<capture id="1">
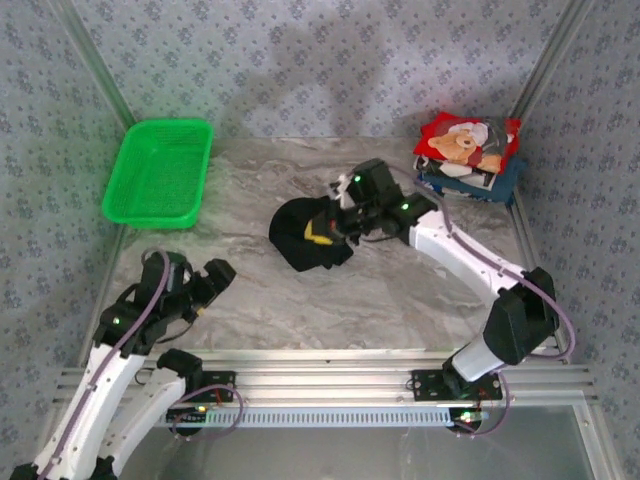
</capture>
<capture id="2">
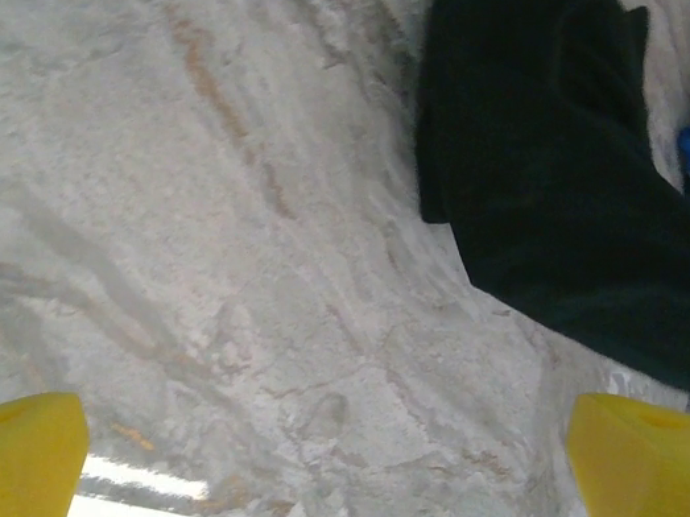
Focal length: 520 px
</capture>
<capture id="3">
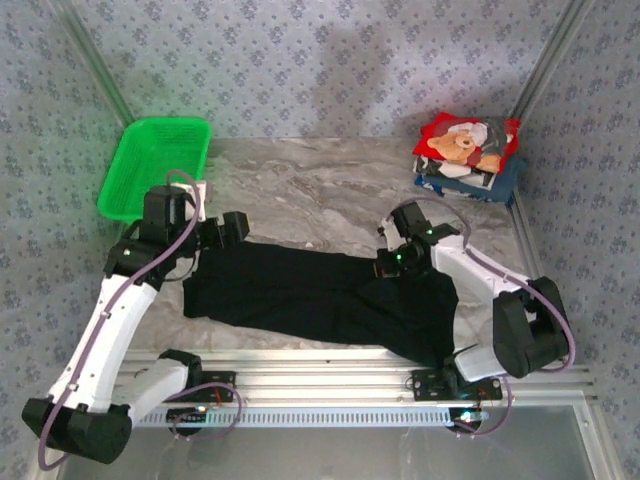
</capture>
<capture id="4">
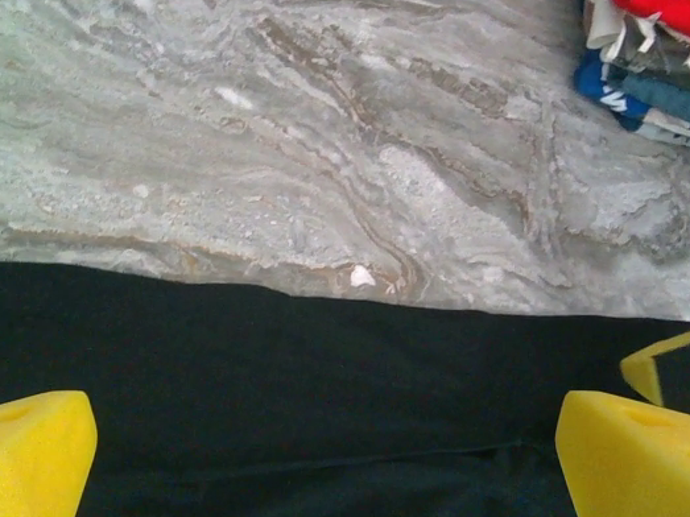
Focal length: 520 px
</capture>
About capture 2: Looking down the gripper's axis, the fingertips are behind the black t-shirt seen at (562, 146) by 19cm.
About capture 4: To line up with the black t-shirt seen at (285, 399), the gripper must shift left.
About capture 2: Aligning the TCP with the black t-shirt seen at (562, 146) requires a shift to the right.
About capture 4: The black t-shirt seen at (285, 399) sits 35cm from the camera.
